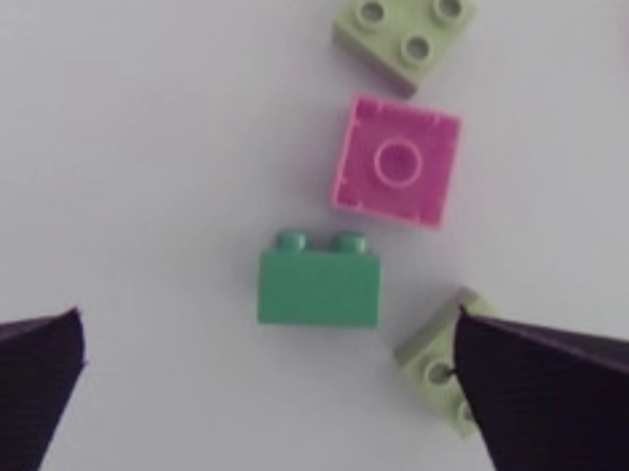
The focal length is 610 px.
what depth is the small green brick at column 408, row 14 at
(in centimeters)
approx. 16.5 cm
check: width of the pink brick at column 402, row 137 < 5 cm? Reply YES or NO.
YES
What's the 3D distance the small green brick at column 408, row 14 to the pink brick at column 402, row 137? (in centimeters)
approx. 3.5 cm
